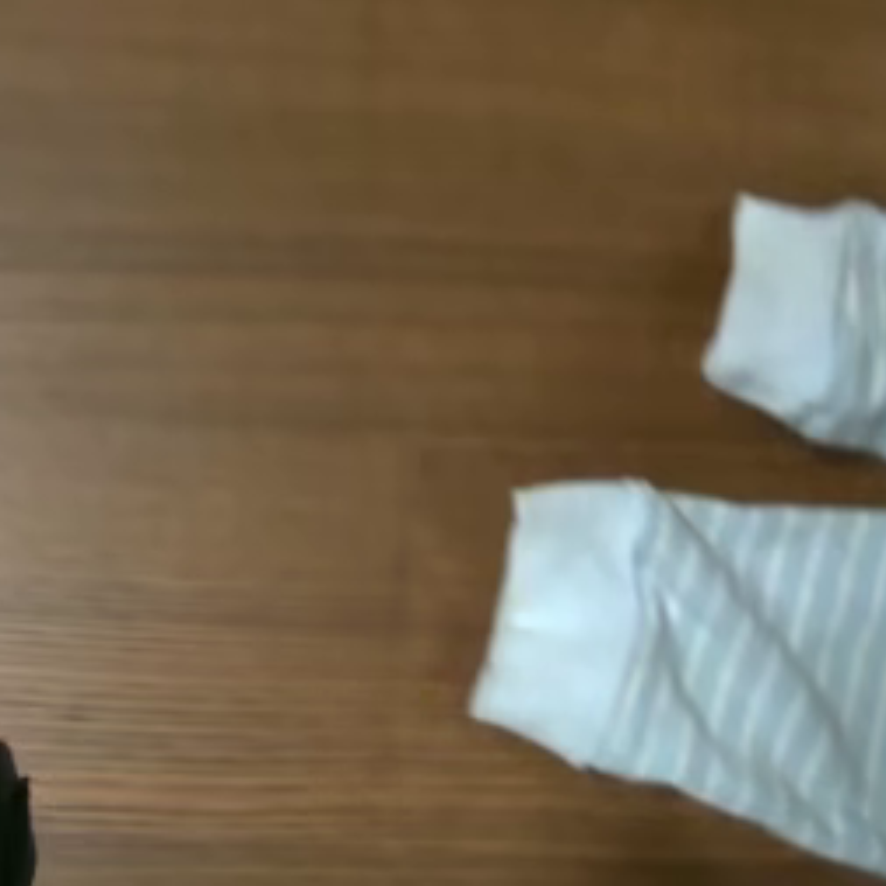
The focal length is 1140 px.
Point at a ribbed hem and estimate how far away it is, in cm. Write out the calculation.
Position in the image: (569, 618)
Opposite edges: (541, 742), (595, 485)
Size in the image = √((595 − 541)² + (742 − 485)²) = 263 px
True size ≈ 6.6 cm
Depth = focal length × true size ÷ size in the image = 1140 × 6.6 ÷ 263 = 28.6 cm
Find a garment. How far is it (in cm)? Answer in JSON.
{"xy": [817, 663], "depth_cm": 30.8}
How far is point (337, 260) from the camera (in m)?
0.316
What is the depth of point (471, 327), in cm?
31.7
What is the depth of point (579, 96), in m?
0.340
